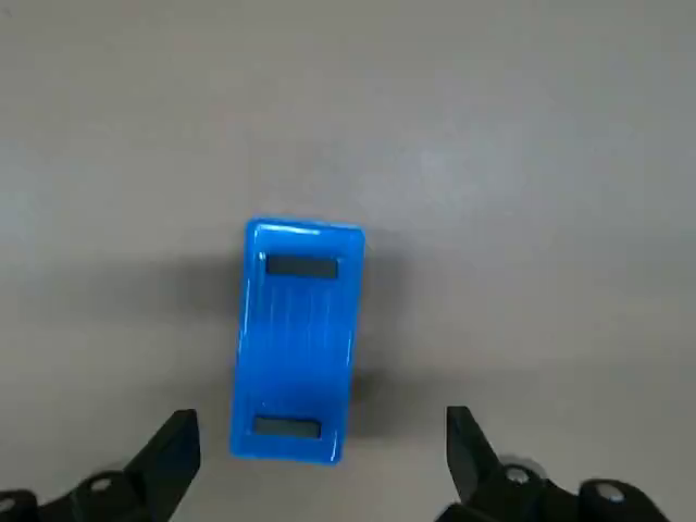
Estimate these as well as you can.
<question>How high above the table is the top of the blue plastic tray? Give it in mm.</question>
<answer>It reaches 36 millimeters.</answer>
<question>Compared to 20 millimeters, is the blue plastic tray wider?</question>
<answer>yes</answer>
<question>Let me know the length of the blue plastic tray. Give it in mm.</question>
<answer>It comes to about 106 millimeters.</answer>
